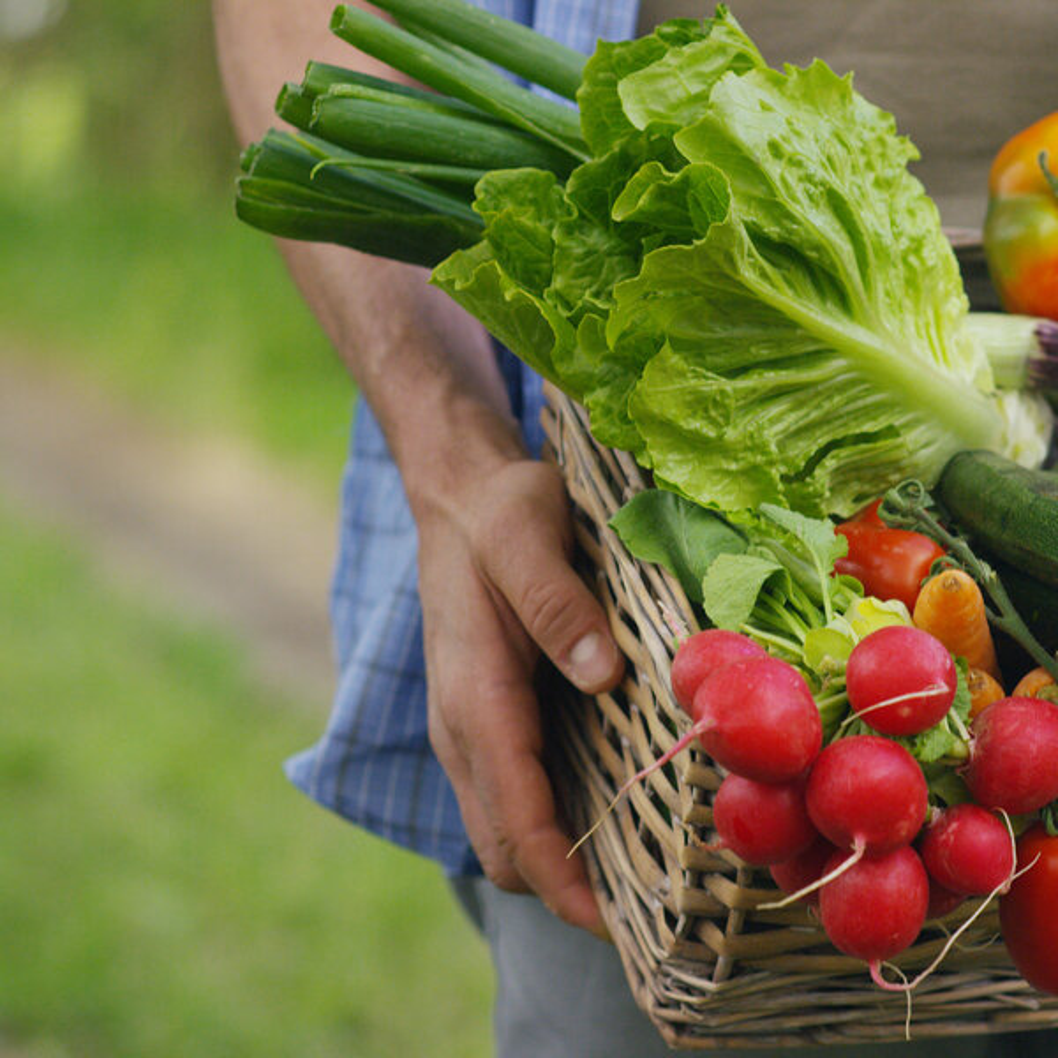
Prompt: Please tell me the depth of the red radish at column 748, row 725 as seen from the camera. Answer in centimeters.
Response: 70.1 centimeters.

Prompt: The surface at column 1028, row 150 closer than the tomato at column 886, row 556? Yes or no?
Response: No.

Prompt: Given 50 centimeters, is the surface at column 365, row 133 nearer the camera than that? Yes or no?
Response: No.

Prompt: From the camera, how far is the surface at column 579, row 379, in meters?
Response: 0.837 meters.

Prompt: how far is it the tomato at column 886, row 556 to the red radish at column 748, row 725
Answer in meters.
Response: 0.154 meters.

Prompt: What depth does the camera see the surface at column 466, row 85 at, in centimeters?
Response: 89.7 centimeters.

